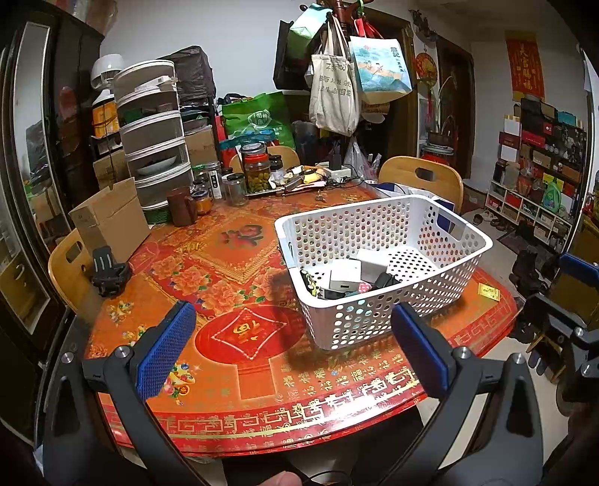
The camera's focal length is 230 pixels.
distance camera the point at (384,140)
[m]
1.179 m

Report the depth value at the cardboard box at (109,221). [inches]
18.3 in

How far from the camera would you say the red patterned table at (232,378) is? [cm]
26.6 cm

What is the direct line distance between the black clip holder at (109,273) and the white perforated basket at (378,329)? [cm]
56.3 cm

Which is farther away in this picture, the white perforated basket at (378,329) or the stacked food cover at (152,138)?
The stacked food cover

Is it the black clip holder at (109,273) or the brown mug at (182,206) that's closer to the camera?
The black clip holder

